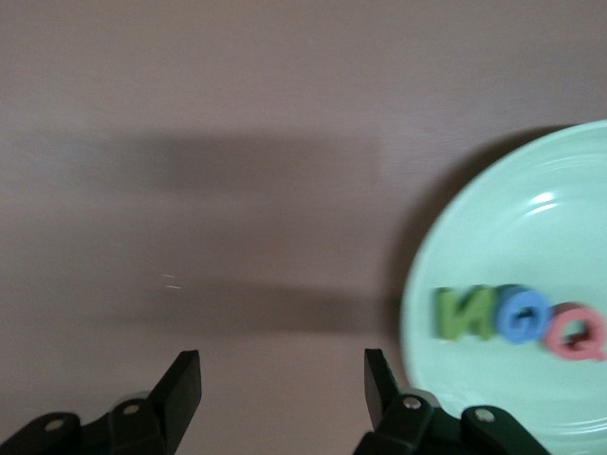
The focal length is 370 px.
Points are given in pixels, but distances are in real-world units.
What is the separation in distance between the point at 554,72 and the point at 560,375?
0.558ft

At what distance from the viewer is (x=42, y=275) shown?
222 mm

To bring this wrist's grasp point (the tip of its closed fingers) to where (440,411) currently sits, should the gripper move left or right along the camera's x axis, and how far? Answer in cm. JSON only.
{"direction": "right", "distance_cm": 5.2}

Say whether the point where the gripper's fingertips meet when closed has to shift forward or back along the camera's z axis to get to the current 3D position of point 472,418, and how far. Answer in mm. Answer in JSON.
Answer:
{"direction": "back", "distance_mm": 64}

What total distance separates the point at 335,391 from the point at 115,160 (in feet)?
0.62

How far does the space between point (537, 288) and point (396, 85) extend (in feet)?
0.45

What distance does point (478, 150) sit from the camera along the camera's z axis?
19.5cm

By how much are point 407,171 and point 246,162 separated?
3.48 inches

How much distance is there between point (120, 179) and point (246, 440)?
18.0 centimetres

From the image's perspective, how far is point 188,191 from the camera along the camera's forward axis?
208 millimetres

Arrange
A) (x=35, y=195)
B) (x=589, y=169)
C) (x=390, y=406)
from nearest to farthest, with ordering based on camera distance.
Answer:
(x=390, y=406)
(x=589, y=169)
(x=35, y=195)

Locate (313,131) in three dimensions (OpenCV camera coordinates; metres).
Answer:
(0.004, -0.053, 0.198)

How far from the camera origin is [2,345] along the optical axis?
232mm

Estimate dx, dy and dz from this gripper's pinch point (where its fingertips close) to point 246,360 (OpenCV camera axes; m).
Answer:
(-0.026, 0.021, 0.061)

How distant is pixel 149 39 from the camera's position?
7.65 inches

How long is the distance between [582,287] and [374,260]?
0.385ft

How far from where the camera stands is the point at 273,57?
19.3 centimetres

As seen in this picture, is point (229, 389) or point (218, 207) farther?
point (229, 389)

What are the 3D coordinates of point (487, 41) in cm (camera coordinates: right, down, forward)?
(9.3, -9.6, 18.6)

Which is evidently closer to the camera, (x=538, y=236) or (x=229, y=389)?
(x=538, y=236)

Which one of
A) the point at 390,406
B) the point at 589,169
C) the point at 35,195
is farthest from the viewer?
the point at 35,195

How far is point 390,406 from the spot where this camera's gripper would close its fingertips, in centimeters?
6.6

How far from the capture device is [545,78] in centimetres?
18.7

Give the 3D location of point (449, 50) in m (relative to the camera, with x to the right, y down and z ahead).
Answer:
(0.074, -0.092, 0.187)

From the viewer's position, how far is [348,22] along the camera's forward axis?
18.8 cm

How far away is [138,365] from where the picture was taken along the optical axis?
0.23 metres

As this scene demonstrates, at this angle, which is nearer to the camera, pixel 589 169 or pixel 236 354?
pixel 589 169
